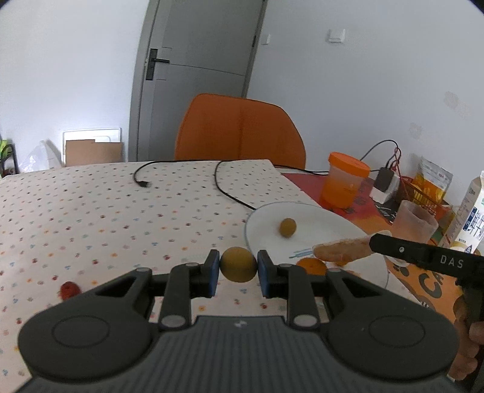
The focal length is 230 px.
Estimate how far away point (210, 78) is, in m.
1.48
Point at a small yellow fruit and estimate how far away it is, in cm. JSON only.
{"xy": [237, 262], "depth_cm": 13.5}
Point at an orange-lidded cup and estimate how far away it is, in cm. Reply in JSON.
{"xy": [347, 173], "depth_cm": 44.2}
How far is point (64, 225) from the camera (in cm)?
24.7
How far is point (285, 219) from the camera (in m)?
0.33
